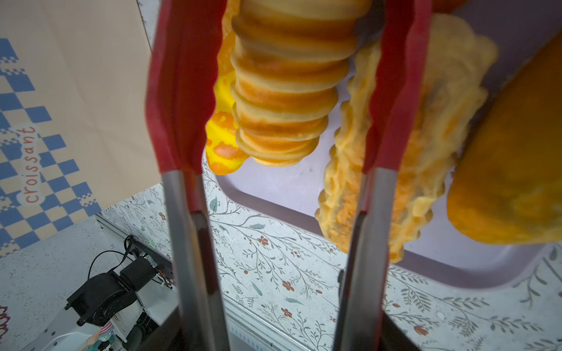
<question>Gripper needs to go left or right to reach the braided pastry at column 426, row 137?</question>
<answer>Easy: right.</answer>
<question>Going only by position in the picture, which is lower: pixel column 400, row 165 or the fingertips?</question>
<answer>The fingertips are lower in the picture.</answer>
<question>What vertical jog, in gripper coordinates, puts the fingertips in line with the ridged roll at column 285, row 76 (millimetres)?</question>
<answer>It's 83 millimetres up.</answer>
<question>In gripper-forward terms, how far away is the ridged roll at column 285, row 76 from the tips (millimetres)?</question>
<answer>44 millimetres along the approach axis.</answer>
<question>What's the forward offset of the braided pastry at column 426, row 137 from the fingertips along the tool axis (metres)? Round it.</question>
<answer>0.03 metres ahead.</answer>
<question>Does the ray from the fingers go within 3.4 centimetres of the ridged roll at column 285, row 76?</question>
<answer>No.</answer>
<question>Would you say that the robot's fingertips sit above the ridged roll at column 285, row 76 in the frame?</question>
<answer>No.</answer>
